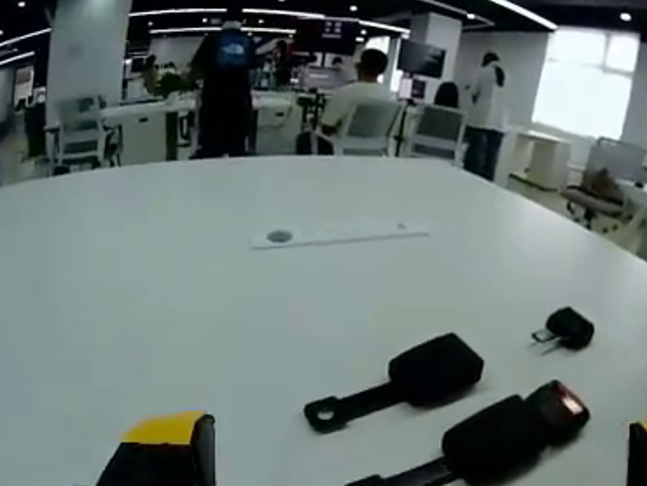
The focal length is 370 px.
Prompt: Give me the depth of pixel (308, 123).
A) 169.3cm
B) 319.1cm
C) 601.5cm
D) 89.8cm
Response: B) 319.1cm

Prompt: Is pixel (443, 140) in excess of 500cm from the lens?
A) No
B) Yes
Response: A) No

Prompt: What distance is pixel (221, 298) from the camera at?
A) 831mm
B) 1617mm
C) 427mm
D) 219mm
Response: C) 427mm

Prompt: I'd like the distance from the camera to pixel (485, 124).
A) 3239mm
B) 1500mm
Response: A) 3239mm

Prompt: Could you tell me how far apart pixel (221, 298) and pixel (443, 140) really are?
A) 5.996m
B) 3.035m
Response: B) 3.035m

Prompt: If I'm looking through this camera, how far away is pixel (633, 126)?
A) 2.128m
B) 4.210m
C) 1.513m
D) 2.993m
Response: D) 2.993m

